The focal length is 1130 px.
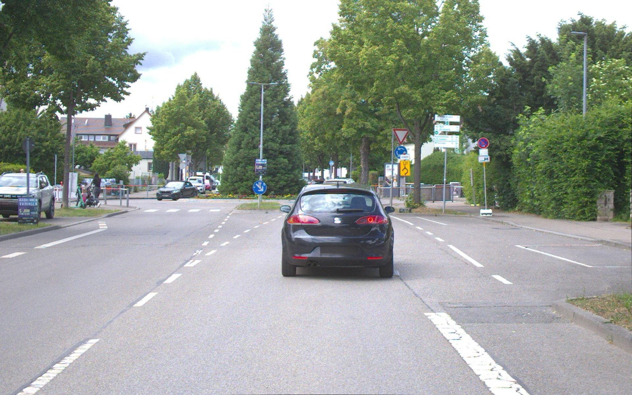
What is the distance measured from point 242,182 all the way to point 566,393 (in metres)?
64.2

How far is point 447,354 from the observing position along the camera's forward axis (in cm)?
1004

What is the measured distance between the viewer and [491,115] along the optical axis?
46.7 metres

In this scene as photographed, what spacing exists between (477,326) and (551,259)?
10172mm

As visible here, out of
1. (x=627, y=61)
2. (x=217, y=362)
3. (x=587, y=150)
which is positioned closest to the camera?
(x=217, y=362)

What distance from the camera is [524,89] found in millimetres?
45778

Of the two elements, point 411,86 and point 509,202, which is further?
point 509,202

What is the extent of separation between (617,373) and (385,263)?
7.64 metres

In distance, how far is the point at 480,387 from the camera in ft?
27.5

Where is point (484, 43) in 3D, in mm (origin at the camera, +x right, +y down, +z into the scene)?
(7221, -6305, 47658)

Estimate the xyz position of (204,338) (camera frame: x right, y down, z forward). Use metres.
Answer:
(-1.05, 1.39, 10.86)

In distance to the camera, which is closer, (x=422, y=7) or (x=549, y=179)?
(x=549, y=179)

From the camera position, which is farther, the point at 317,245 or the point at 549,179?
the point at 549,179

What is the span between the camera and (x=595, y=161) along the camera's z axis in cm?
3552

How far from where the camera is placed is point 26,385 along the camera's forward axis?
8320 mm

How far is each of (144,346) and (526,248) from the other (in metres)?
16.2

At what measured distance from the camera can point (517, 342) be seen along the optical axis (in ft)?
35.0

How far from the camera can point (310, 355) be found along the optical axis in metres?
9.85

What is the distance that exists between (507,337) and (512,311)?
7.53 ft

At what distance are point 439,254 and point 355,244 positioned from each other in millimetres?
6827

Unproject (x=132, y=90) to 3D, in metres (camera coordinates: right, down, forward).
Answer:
(-7.52, -4.23, 46.81)

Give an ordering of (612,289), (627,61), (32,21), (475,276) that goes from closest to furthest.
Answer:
(612,289)
(475,276)
(32,21)
(627,61)

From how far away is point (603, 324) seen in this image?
11.1 m
